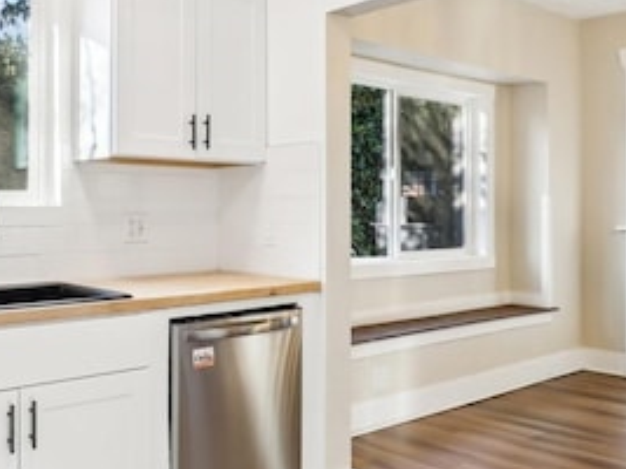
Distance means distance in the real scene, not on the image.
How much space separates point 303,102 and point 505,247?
3.24m

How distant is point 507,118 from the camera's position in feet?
19.3

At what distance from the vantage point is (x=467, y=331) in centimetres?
488

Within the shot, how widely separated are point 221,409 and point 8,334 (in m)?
0.87

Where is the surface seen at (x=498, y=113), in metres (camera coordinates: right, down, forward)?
(1.34, -0.91, 5.83)

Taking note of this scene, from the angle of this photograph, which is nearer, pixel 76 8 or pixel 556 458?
pixel 76 8

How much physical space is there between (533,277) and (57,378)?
4340 millimetres

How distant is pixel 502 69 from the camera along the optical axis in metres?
5.22

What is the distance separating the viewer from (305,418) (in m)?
3.03

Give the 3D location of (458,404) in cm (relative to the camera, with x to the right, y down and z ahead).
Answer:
(87, 106, 487)

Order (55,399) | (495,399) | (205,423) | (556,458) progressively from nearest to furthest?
(55,399) → (205,423) → (556,458) → (495,399)

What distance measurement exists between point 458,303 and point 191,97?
3.10 m

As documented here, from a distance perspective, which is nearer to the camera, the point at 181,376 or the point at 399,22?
the point at 181,376

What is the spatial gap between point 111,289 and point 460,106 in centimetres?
364

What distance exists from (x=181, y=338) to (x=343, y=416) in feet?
3.09

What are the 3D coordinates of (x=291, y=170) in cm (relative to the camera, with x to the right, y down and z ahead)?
(-10, -27, 315)

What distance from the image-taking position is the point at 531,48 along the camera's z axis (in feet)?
18.1

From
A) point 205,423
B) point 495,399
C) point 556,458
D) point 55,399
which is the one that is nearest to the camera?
point 55,399

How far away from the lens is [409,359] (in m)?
4.53

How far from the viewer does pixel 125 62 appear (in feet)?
9.10

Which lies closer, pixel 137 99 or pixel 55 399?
pixel 55 399

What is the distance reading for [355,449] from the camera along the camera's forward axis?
3.97 meters

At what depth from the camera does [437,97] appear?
534cm
